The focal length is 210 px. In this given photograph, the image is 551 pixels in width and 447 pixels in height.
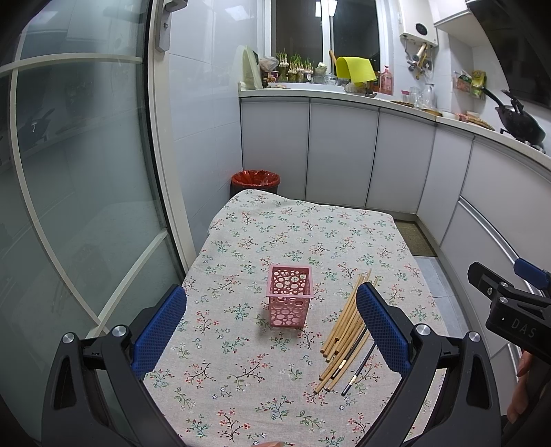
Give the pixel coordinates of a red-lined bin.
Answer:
(255, 180)

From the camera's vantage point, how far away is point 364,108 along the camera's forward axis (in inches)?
38.32

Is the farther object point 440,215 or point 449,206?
point 440,215

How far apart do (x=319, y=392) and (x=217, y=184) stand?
913mm

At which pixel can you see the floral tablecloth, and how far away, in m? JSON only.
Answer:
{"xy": [293, 233], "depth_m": 0.644}

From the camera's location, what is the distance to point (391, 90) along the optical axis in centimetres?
127.2

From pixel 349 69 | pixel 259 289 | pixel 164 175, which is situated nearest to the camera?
pixel 164 175

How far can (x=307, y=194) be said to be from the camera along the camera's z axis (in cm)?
132.4

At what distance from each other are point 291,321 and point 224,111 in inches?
37.76

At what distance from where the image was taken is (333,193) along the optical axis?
1.29 meters

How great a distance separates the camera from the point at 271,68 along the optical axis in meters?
1.36

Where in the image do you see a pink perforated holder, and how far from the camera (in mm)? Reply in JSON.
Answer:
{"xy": [290, 296], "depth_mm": 328}

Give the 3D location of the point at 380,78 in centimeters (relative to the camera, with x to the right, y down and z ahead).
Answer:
(89.8, -123.8, 126.4)

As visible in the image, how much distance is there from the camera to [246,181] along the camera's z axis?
119.7cm

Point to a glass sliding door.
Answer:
(68, 206)

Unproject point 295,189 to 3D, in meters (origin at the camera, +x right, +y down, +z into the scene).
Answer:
(0.149, -0.238, 1.322)

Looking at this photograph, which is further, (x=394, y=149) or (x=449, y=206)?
(x=394, y=149)

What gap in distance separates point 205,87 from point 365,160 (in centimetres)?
95.7

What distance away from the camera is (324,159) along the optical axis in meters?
1.18

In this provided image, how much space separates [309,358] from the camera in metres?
0.32

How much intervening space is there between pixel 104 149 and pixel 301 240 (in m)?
0.54
